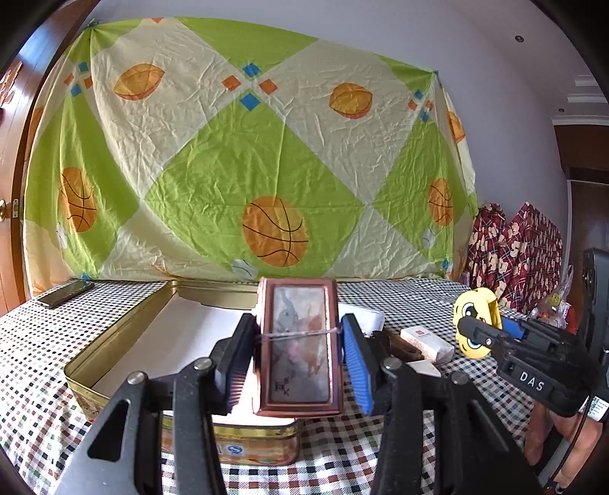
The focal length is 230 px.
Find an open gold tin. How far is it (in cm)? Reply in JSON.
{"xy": [126, 335], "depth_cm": 20.8}
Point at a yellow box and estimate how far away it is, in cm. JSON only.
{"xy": [485, 307], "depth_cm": 14.6}
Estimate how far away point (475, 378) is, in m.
0.201
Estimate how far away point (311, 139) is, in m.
0.501
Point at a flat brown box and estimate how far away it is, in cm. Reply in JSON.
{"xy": [299, 347], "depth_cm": 10.4}
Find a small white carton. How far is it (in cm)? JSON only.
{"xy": [426, 343], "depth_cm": 25.5}
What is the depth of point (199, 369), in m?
0.072
